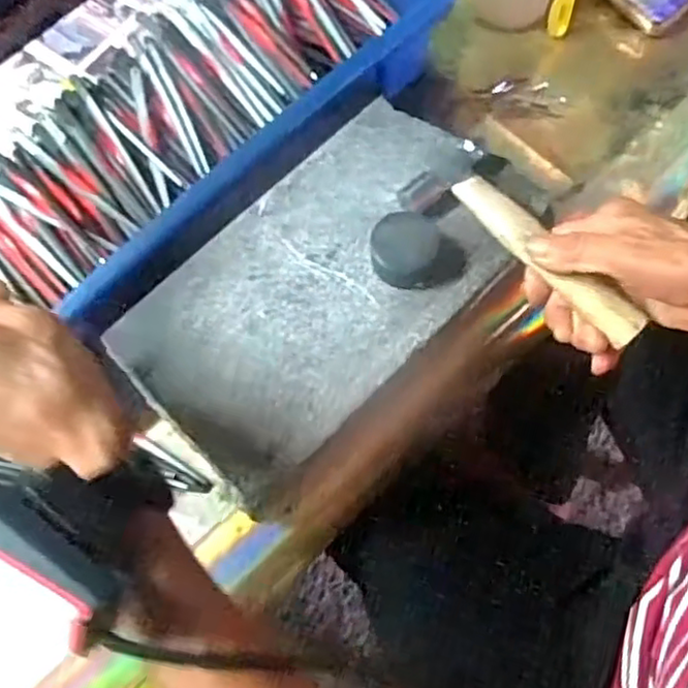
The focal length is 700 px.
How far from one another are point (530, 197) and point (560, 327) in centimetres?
8.2

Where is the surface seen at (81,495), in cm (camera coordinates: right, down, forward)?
(-9.0, 5.3, 24.3)

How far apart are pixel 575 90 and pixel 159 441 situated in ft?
1.25

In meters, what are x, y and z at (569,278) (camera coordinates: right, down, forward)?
(0.124, -0.034, 0.379)

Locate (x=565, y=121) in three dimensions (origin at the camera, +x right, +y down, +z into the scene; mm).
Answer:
(160, -157, 506)

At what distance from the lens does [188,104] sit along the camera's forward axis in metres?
0.45

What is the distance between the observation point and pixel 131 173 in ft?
1.43

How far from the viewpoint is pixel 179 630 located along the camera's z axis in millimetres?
235

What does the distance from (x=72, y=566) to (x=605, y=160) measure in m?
0.43

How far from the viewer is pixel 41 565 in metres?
0.22

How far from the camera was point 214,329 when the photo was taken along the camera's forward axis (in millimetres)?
393

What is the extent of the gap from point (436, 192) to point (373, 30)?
15.1cm

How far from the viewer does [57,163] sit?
0.43 m

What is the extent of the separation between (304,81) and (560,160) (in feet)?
0.60

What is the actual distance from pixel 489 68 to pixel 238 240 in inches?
9.60

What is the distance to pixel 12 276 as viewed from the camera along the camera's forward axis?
424 mm

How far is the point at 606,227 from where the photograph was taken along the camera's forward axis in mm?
362

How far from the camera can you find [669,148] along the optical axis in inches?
19.55
